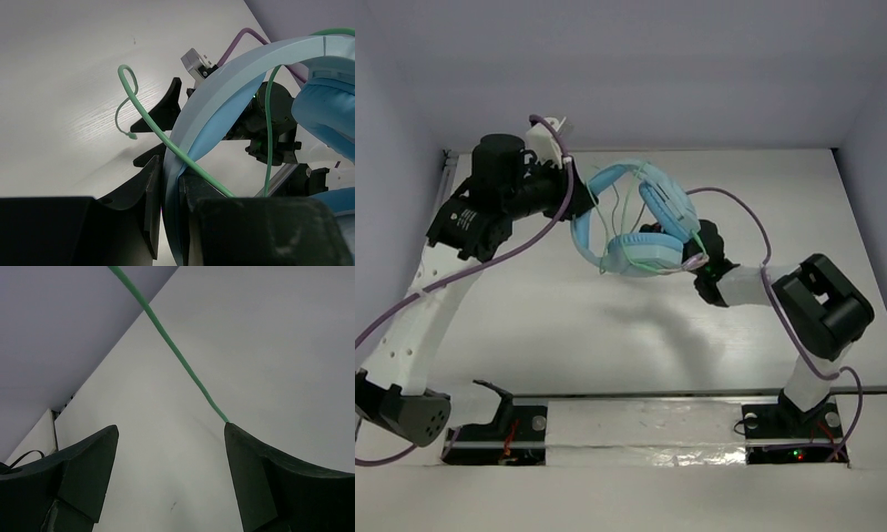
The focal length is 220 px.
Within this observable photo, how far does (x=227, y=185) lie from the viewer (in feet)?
1.832

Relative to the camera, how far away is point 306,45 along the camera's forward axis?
0.104m

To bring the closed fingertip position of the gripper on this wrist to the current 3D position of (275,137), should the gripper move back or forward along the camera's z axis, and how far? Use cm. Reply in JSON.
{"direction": "forward", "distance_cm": 19.3}

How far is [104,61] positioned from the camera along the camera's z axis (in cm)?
50.4

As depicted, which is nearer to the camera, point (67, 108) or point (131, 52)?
point (67, 108)

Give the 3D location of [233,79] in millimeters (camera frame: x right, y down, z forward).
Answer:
(27, -28, 108)

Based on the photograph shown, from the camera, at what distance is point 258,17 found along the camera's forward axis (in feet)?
2.422

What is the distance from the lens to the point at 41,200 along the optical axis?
34mm

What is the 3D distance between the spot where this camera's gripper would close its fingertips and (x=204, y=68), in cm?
16.3

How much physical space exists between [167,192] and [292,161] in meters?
0.312

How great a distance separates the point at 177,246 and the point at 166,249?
388 millimetres

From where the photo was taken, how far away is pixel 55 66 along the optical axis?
1.510ft

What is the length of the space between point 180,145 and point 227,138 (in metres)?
0.264

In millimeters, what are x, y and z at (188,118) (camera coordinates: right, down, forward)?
(5, -9, 114)

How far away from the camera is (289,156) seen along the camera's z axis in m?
0.347

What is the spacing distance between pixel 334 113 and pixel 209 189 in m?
0.098

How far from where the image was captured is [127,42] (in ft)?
1.763

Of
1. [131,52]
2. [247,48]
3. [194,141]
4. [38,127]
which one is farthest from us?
[247,48]

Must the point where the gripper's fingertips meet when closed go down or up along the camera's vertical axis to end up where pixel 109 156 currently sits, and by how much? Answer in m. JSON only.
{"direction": "down", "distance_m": 0.026}

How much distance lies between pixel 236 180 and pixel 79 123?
0.406 m

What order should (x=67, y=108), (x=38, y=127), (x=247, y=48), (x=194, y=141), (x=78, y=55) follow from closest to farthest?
(x=194, y=141) → (x=38, y=127) → (x=67, y=108) → (x=78, y=55) → (x=247, y=48)

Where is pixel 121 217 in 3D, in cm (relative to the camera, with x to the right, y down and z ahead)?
(-1.2, 1.7, 4.5)

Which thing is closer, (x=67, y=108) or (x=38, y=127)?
(x=38, y=127)

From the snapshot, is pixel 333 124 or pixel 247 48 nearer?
pixel 333 124

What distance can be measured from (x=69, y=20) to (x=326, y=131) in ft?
1.836

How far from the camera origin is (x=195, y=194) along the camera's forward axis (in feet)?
0.267

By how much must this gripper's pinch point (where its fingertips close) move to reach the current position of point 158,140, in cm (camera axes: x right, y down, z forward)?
(-4.3, -0.6, 36.4)
